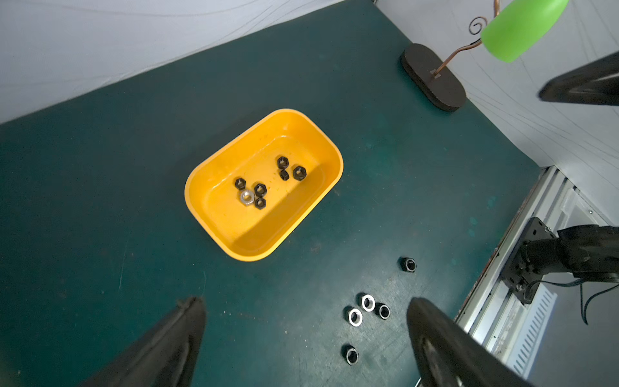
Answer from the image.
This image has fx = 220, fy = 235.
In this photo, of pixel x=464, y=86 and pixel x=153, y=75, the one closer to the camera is pixel x=153, y=75.
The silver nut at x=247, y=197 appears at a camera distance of 38.3 cm.
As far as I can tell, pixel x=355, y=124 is 50.0 cm from the camera.
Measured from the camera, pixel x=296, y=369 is 32.0 cm away.
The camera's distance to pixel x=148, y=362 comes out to 6.4 cm.
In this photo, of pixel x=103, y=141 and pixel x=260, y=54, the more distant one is pixel x=260, y=54.
